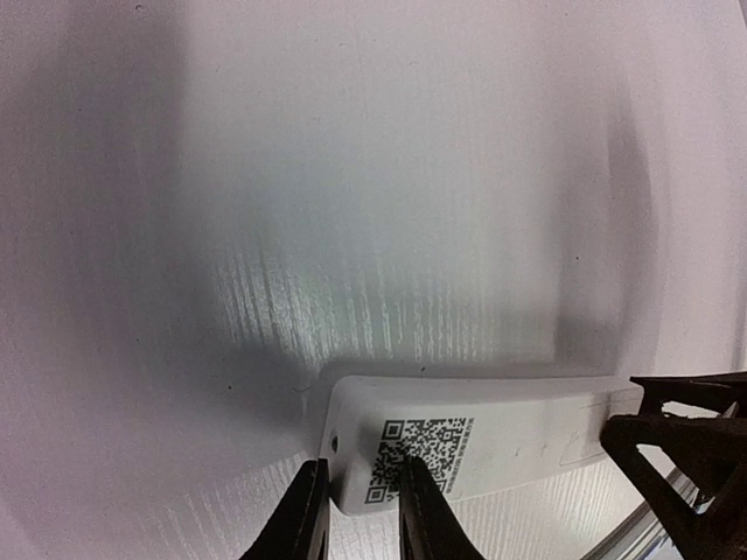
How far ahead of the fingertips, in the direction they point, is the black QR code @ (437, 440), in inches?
0.3
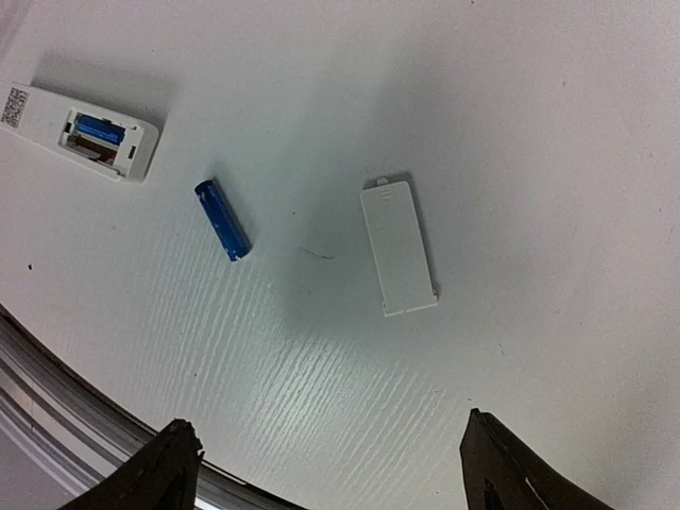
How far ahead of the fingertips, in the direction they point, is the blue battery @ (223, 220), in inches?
4.1
